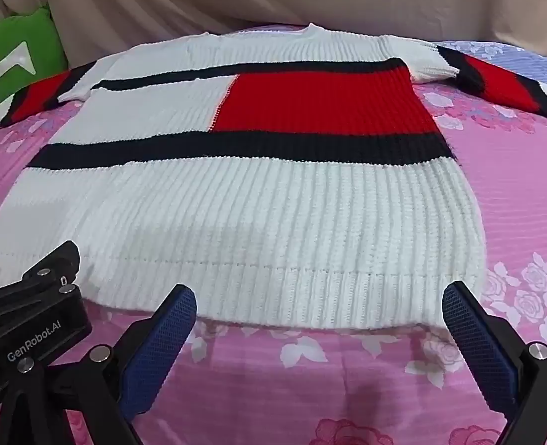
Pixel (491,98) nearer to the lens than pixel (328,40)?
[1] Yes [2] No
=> 1
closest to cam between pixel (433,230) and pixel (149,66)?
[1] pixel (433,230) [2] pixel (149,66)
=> 1
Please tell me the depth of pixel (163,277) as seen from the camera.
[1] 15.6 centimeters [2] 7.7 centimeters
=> 1
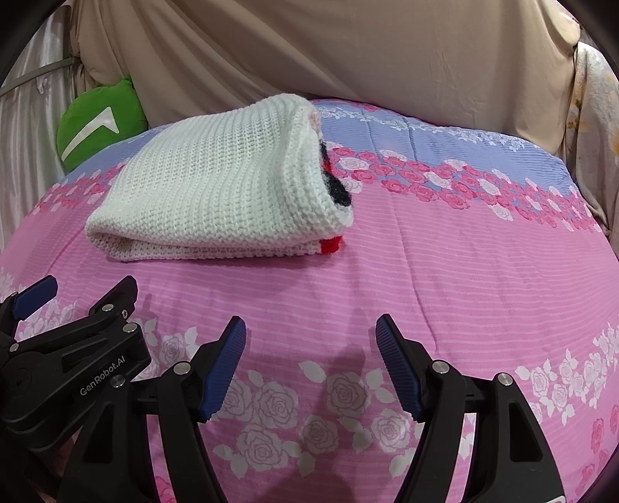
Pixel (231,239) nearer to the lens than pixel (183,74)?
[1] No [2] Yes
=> 2
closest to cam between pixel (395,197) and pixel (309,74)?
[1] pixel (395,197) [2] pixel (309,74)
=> 1
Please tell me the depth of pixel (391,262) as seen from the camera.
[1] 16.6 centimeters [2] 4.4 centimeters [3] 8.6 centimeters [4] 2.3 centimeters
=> 1
